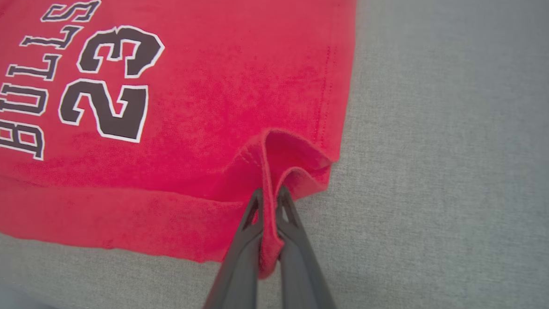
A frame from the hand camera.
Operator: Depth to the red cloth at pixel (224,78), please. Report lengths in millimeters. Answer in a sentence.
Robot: The distance between the lens and the red cloth at pixel (224,78) is 171 mm.
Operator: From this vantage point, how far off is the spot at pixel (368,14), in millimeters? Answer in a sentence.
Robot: The distance between the lens and the spot at pixel (368,14) is 186 mm.
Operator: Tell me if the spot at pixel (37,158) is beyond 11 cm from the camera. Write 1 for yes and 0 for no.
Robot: 1
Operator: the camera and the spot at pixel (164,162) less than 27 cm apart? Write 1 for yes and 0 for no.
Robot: 1
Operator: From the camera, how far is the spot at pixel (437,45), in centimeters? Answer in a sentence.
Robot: The range from the camera to the spot at pixel (437,45) is 17.4 cm.
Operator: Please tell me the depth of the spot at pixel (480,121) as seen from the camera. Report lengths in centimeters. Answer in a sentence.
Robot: Seen from the camera, the spot at pixel (480,121) lies at a depth of 15.5 cm.
